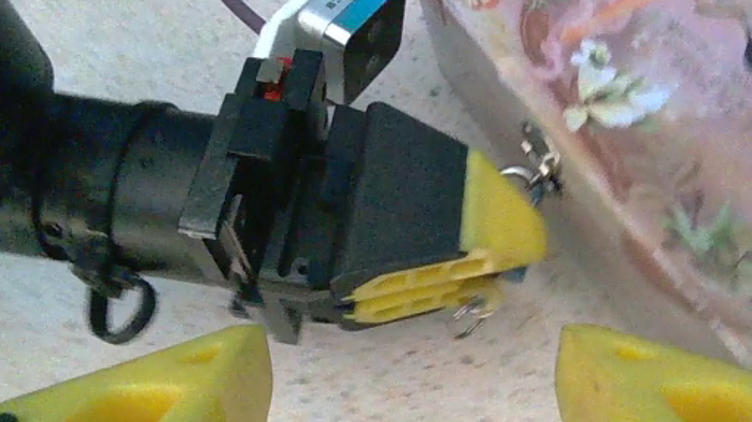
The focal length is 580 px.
> Which direction and how far sideways to align the fingertips with the pink picture tin at (665, 15)?
88 mm to the right.
> How much more forward travel do the fingers need to be level with the pink picture tin at (665, 15)?
Approx. 128 mm.
> Do the fingers need to come up or go down in the wrist cam's view to aim at the pink picture tin at (665, 15)?
Up.
